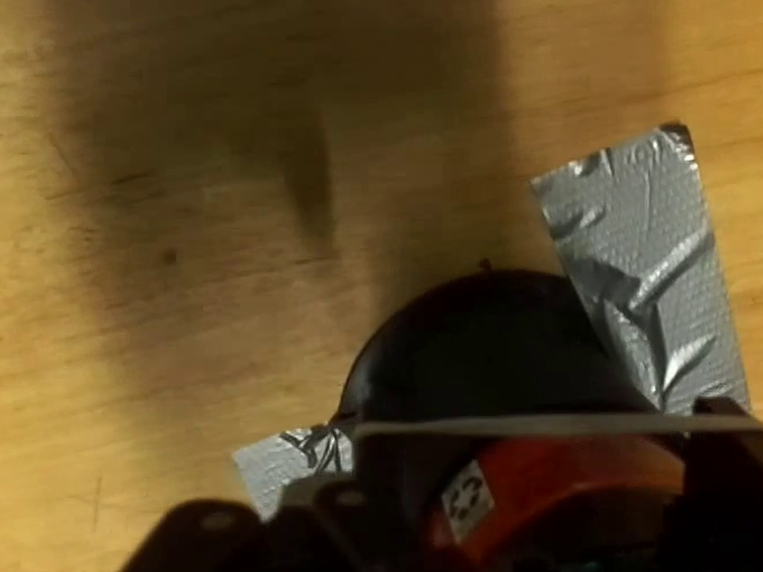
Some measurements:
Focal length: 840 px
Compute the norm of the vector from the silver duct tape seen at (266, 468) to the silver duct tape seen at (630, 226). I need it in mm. 137 mm.
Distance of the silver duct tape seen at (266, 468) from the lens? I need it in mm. 269 mm.
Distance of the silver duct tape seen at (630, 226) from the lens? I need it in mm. 259 mm.
